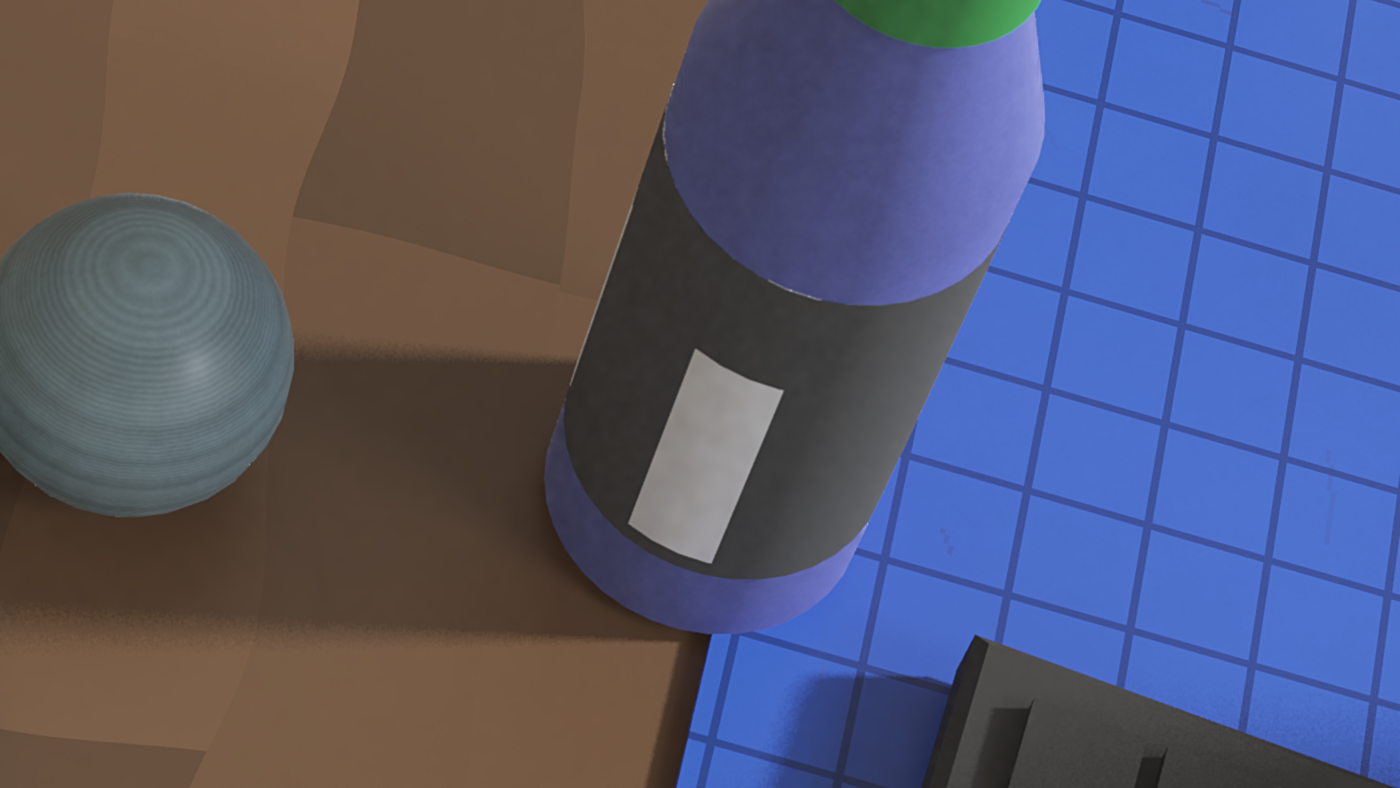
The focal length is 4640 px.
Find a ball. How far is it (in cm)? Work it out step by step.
Position in the image: (138, 355)
Endpoints: (147, 194), (147, 515)
Apparent size = 515 − 194 = 321 px
Real size ≈ 4.2 cm
Distance = focal length × real size / apparent size = 4640 × 4.2 / 321 = 60.7 cm
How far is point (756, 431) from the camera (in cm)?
59.0
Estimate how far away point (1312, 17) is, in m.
0.715
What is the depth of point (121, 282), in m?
0.595
